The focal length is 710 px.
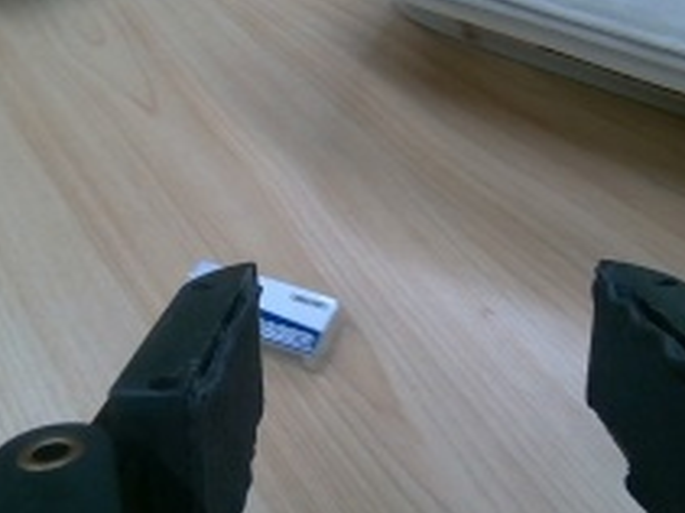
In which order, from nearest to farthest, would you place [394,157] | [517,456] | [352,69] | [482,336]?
[517,456]
[482,336]
[394,157]
[352,69]

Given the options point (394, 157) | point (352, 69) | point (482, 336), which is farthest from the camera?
point (352, 69)

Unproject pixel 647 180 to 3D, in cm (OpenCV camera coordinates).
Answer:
(9.6, -2.4, 21.8)

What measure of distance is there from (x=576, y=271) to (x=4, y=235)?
0.174m

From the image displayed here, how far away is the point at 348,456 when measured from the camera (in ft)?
0.566

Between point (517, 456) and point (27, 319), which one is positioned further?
point (27, 319)

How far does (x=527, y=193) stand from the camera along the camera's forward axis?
21.9cm

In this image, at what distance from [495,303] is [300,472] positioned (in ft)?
0.231

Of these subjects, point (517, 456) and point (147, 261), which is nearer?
point (517, 456)

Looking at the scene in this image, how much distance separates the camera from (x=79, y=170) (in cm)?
23.7

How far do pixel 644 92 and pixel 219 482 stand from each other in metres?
0.211

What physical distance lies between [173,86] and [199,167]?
44mm

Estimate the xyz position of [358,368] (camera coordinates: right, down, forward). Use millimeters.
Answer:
(4, 30, 187)

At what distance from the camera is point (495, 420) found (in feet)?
0.575

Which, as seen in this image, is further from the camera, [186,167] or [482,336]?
[186,167]

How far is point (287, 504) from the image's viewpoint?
16.7 centimetres

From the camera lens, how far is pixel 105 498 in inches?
2.37

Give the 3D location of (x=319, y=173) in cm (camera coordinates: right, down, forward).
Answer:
(-0.7, -2.7, 22.9)

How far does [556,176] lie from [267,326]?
4.07 inches

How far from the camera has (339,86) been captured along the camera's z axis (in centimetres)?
25.4

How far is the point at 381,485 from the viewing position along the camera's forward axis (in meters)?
0.168

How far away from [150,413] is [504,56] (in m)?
0.220

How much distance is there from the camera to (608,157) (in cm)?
22.5
